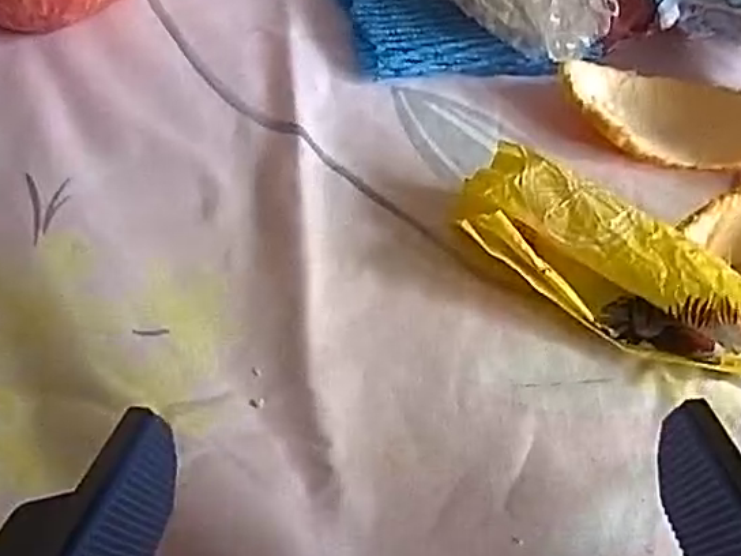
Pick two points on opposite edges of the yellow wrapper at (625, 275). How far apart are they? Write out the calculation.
Physical size: about 8.0 cm
Edges: (462, 184), (721, 329)
Size in the image = sqrt((721 - 462)^2 + (329 - 184)^2) = 297 px
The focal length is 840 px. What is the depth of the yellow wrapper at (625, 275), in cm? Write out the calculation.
Depth = focal length * physical size / size in the image = 840 * 8.0 / 297 = 22.6 cm
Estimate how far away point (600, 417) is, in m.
0.204
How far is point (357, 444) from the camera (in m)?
0.183
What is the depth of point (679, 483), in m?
0.110
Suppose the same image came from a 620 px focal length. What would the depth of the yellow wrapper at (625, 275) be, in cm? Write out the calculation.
Depth = focal length * physical size / size in the image = 620 * 8.0 / 297 = 16.7 cm
